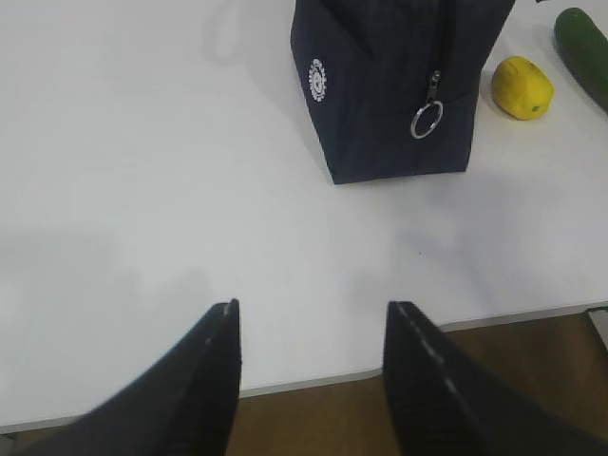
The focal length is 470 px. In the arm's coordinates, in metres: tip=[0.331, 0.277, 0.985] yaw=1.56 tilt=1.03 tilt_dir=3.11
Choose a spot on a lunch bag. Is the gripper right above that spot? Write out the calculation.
Lunch bag: pixel (394, 80)
Where the gripper would land: below the picture
Gap right in the picture ~ 0.059 m
Gap up in the picture ~ 0.214 m
Picture right, in the arm's axes = (cos(yaw), sin(yaw)) = (cos(1.56), sin(1.56)) = (0.011, 1.000)
Picture up, in the arm's axes = (-sin(yaw), cos(yaw)) = (-1.000, 0.011)
Move = gap right * picture right + gap up * picture up = 0.059 * (0.011, 1.000) + 0.214 * (-1.000, 0.011) = (-0.213, 0.061) m
Goal = tip + move = (0.331, 0.277) + (-0.213, 0.061) = (0.118, 0.338) m
Distance to move = sqrt((-0.213)**2 + 0.061**2) = 0.222 m
Lined up (within 0.02 m)? 0.222 >= 0.02, so no
